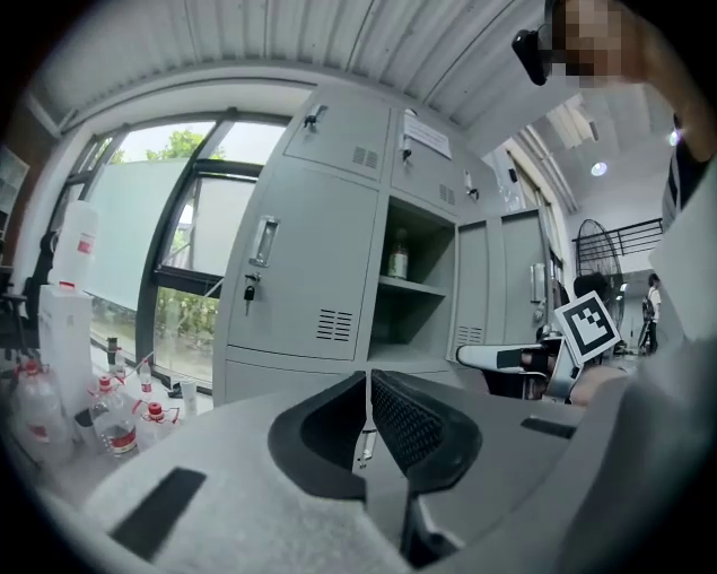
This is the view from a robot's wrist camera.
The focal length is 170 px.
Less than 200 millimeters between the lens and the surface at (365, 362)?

no

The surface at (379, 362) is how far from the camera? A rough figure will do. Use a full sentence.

The camera's distance to the surface at (379, 362) comes out to 368 millimeters.

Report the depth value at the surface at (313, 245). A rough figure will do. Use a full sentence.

In this image, the depth of the surface at (313, 245) is roughly 346 millimeters.

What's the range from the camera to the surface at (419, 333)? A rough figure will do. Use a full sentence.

From where the picture was taken, the surface at (419, 333) is about 594 millimeters away.

